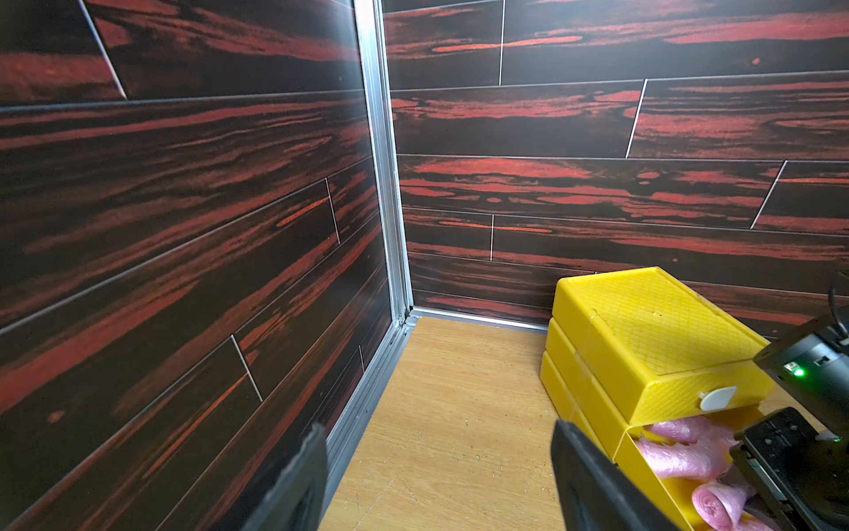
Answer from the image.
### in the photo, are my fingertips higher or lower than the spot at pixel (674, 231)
Lower.

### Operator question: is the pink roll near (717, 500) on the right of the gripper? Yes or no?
Yes.

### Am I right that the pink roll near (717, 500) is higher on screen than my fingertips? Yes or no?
No.

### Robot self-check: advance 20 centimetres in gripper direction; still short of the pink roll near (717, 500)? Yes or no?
No.

